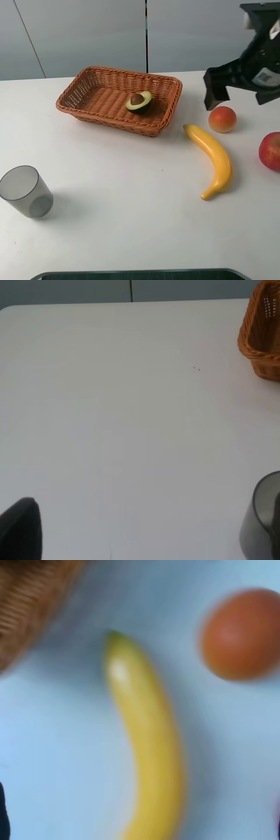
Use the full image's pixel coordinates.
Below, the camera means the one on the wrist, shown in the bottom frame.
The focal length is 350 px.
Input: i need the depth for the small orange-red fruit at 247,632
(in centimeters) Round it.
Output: 22 cm.
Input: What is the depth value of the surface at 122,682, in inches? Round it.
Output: 10 in.
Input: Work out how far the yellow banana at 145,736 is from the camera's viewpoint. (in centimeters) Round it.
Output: 24 cm.
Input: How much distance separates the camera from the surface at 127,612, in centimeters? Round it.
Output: 28 cm.
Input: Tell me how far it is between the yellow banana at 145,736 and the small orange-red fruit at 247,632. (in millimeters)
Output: 94 mm.
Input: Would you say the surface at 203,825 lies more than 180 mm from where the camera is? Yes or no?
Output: Yes.
